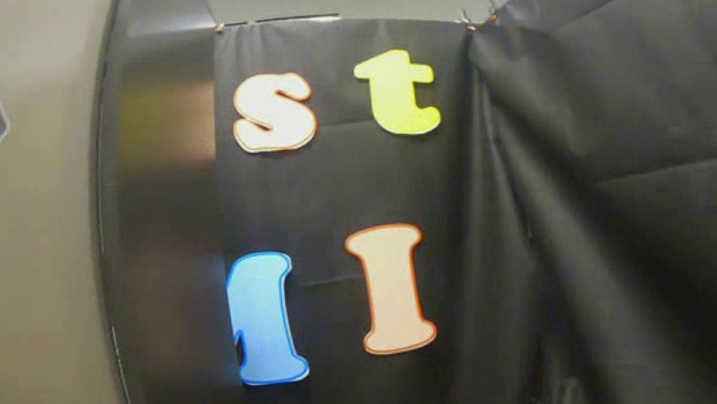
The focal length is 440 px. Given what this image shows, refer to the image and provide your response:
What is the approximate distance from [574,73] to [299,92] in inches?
24.32

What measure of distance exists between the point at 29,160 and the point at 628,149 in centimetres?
73.2

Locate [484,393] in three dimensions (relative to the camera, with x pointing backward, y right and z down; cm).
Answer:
(-87.0, 29.3, 48.7)

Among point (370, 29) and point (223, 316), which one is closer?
point (223, 316)

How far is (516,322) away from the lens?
34.67 inches

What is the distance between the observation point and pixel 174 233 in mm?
415

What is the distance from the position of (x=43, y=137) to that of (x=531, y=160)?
0.890 meters

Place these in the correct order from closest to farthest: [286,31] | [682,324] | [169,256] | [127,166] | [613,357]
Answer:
[127,166] → [169,256] → [682,324] → [613,357] → [286,31]

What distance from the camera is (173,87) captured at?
0.450m

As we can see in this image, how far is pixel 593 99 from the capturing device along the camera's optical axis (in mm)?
666

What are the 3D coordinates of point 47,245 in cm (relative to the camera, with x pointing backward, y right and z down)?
(-23.0, -20.3, 2.2)

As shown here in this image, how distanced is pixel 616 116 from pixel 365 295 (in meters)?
0.648

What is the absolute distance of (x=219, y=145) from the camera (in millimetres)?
950

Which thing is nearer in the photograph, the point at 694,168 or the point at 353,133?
the point at 694,168

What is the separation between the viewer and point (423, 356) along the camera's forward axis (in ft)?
2.989

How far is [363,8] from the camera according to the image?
3.819 feet

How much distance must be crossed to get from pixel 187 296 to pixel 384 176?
0.646 m

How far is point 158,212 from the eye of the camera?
14.86 inches

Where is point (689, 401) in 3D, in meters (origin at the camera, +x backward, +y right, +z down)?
(-0.435, 0.497, 0.302)

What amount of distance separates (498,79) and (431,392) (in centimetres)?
86.8

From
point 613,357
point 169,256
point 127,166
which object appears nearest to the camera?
point 127,166

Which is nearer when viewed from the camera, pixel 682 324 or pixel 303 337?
pixel 682 324

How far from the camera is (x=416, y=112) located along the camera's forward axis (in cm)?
105.4
